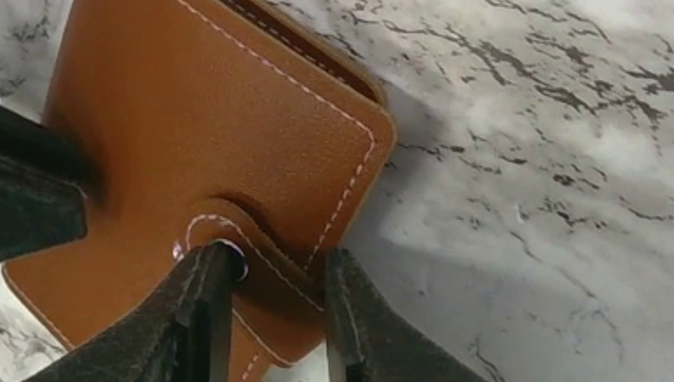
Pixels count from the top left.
Check which of pixel (435, 44) and pixel (184, 361) is farther from the camera.
Pixel (435, 44).
I want to know how far pixel (91, 260) is from the camera.
17.6 cm.
Camera-to-pixel (632, 330) range?
13.4 cm.
How far are pixel (184, 361) and pixel (56, 7) from each other?
11.7 cm.
